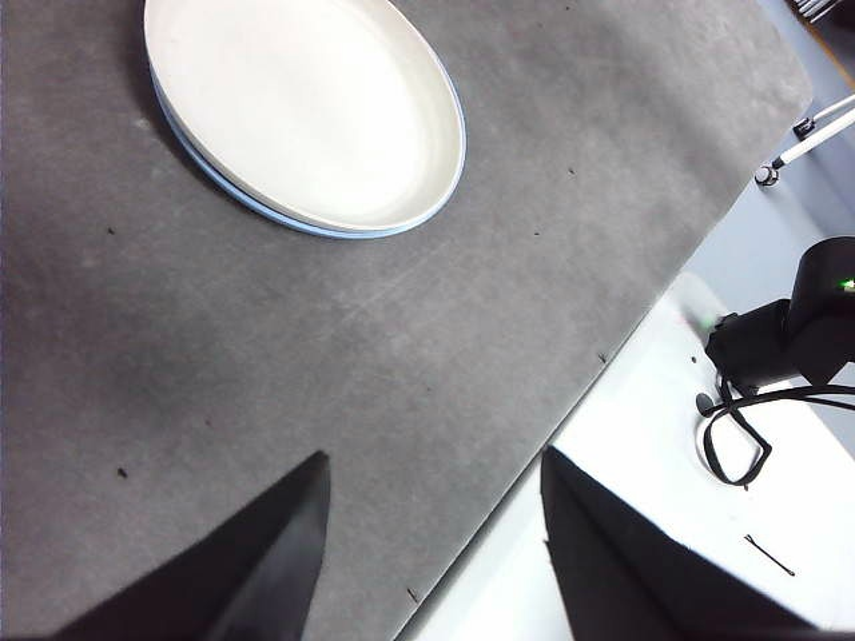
To center on the blue plate @ <247, 200>, the arm must translate left.
Relative to where the gripper currently aims, the white plate @ <305, 110> lies 0.086 m to the left and 0.061 m up.
To point straight at the blue plate @ <247, 200>, the robot's hand shifts in its camera picture up.
